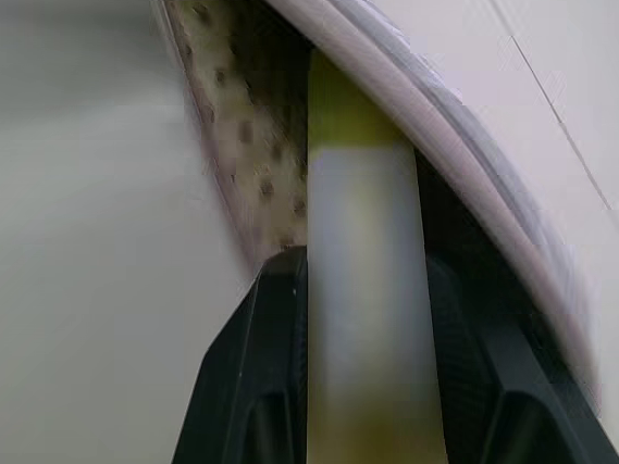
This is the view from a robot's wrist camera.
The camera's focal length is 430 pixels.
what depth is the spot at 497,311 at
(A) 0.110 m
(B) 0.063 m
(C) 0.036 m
B
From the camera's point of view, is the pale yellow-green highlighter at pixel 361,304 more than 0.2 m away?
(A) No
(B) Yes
A
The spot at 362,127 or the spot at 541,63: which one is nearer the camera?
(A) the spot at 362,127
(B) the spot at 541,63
A
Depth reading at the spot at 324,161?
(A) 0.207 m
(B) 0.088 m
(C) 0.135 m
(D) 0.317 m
B
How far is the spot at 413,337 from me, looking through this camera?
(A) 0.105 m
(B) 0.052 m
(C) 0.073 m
C
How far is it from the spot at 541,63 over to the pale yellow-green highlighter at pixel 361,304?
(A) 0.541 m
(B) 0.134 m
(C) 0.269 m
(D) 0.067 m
C
